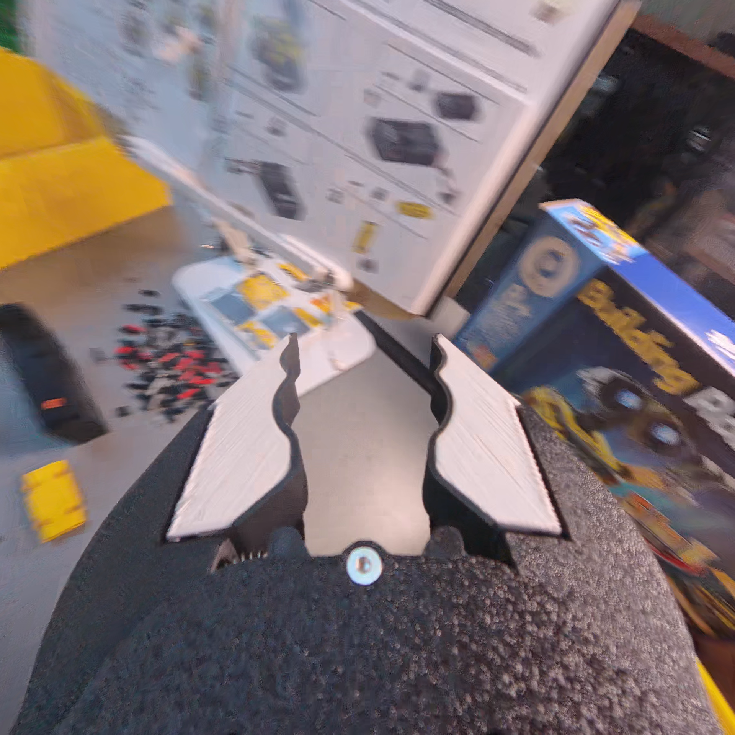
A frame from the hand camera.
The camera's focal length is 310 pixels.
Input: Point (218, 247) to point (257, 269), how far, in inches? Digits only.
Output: 2.5
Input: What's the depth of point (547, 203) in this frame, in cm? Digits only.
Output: 24.7
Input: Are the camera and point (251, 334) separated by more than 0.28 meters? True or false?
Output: true
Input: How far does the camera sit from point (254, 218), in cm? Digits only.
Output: 23.0
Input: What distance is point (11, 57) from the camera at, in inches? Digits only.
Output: 14.9
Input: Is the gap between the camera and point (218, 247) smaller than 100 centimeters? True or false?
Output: true
